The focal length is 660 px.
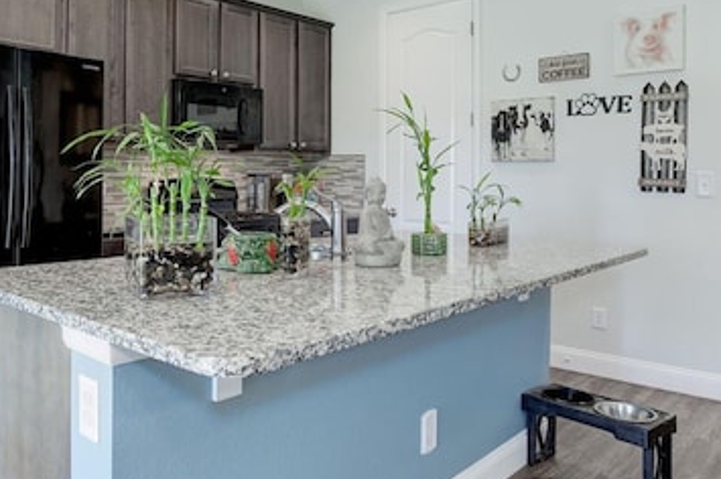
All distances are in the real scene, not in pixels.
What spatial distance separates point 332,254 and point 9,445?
1.17 m

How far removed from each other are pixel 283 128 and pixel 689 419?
3067mm

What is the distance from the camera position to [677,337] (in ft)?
12.9

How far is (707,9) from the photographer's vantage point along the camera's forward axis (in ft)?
12.0

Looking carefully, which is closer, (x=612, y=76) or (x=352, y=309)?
(x=352, y=309)

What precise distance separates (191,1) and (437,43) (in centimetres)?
175

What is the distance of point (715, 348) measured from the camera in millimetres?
3830

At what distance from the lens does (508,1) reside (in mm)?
4312

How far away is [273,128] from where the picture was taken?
480 centimetres

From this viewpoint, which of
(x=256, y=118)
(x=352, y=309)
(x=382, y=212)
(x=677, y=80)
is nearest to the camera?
(x=352, y=309)

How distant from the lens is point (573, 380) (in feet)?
13.3

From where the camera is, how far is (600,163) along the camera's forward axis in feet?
13.4

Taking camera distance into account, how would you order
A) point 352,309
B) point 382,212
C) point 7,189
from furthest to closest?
1. point 7,189
2. point 382,212
3. point 352,309

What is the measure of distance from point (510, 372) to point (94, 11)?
2876mm

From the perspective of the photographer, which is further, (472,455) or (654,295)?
(654,295)

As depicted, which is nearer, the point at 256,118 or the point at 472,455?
the point at 472,455

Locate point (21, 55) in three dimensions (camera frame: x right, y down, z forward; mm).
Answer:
(-1523, -825, 2722)

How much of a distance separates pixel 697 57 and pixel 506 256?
206cm

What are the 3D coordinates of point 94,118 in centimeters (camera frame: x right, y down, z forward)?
(-132, -60, 307)

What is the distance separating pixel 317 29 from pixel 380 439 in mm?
3885

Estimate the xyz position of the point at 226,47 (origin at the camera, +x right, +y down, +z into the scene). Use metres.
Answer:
(-0.93, -1.32, 4.35)

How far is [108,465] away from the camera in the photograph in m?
1.30

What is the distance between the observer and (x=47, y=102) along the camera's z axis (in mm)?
2832
